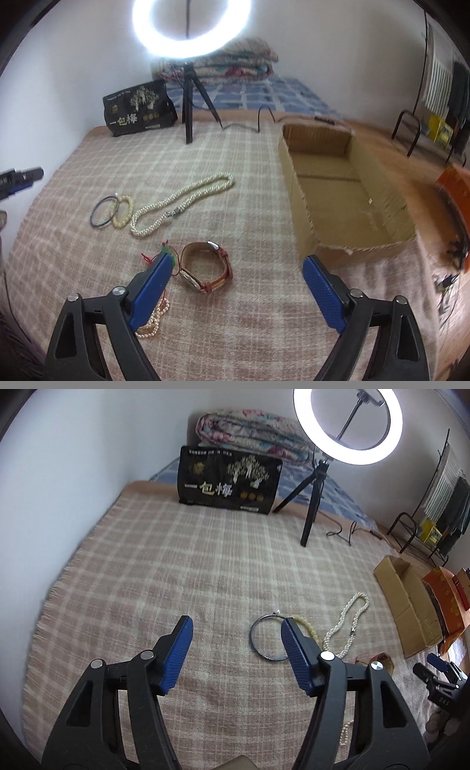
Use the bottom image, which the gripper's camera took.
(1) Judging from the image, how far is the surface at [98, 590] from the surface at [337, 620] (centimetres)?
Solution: 39.1 centimetres
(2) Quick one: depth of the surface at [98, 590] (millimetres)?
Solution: 220 millimetres
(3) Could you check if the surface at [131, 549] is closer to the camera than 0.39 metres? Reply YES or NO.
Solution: YES
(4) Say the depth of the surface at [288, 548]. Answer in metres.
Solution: 0.370 metres
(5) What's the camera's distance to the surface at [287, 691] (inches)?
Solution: 7.4 inches
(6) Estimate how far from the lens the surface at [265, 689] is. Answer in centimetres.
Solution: 18.6 centimetres
